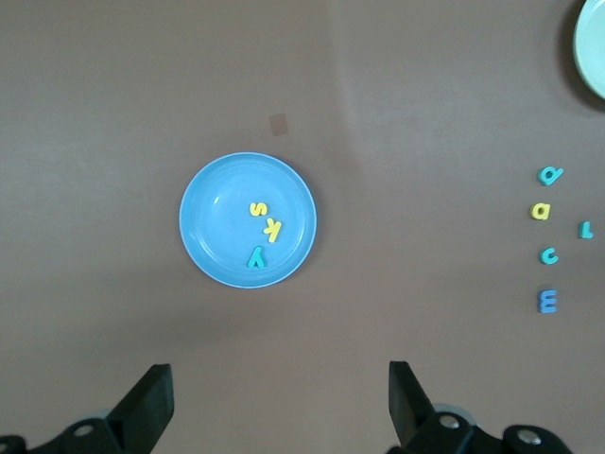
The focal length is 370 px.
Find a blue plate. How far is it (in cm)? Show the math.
Pixel: (223, 235)
Edges: (180, 220), (316, 220)
Apparent size = 316 - 180 = 136 px
True size: about 19.7 cm
Depth = focal length * true size / apparent size = 370 * 19.7 / 136 = 53.6 cm
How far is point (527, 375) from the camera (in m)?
0.592
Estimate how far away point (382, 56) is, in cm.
53.1
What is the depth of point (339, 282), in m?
0.569
